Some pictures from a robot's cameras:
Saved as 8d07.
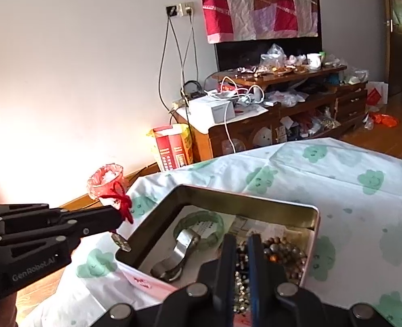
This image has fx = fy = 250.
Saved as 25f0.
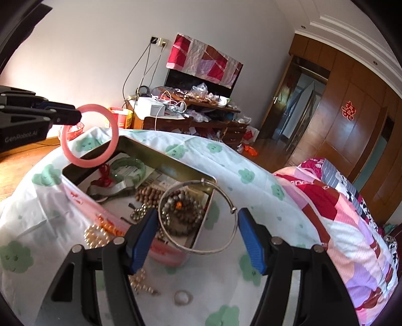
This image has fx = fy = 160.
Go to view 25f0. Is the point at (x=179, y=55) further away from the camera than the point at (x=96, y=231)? Yes.
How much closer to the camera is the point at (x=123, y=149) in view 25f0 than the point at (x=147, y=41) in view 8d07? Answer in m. 1.02
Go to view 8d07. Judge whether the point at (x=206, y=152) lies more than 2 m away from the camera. No.
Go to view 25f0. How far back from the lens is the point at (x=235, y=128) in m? 1.78
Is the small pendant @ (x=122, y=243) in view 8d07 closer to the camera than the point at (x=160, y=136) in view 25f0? Yes.
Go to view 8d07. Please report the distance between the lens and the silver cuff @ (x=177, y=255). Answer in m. 0.27
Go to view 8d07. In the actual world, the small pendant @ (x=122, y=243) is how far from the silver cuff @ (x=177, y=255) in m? 0.08
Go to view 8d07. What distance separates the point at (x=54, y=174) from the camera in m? 1.37
